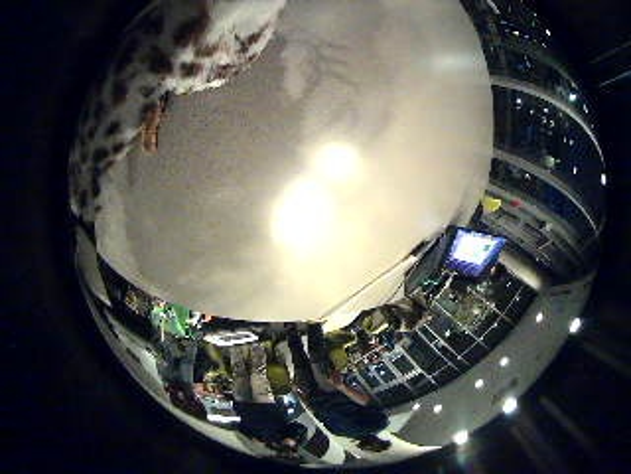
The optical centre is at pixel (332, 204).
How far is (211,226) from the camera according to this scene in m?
0.10

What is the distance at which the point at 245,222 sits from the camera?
0.375ft

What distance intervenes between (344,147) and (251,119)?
8.1cm

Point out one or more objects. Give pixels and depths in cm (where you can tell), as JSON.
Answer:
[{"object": "lit monitor", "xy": [474, 251]}, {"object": "white table", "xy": [326, 198], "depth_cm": 14.6}]

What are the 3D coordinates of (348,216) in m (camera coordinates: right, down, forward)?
(0.015, 0.021, 0.171)

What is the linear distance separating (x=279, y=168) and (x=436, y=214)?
14.94 inches

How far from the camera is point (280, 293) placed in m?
0.17

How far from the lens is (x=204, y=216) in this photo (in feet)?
0.31

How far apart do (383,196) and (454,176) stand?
27.2 centimetres

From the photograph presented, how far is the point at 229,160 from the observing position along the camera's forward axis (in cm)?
9.1

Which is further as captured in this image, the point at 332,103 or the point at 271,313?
the point at 271,313

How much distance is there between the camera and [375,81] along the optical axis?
4.63 inches

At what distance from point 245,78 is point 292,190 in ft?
0.31

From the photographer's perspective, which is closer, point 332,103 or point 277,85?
point 277,85

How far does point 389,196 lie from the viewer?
19.5 cm

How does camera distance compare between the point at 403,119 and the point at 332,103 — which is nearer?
the point at 332,103

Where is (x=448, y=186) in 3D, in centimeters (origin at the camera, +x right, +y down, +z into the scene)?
(28.0, -2.7, 30.8)

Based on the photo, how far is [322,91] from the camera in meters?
0.10
